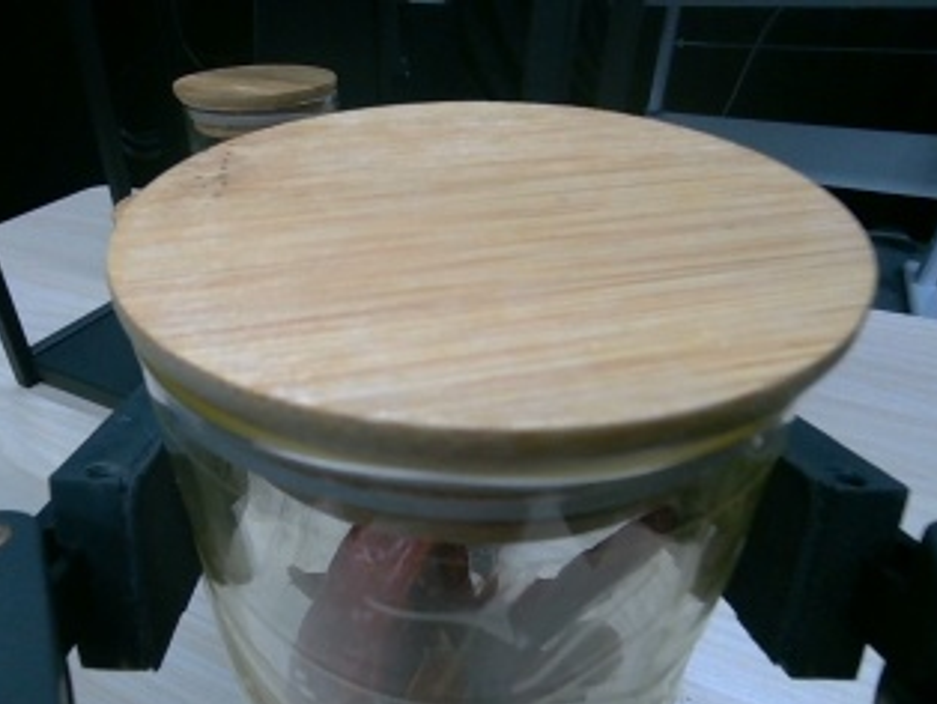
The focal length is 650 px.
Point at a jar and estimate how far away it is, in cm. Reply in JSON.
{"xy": [246, 96], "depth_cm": 25.2}
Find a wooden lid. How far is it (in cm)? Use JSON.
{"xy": [493, 287], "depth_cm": 5.5}
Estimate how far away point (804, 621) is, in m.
0.069
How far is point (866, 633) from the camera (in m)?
0.067
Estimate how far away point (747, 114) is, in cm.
178.9
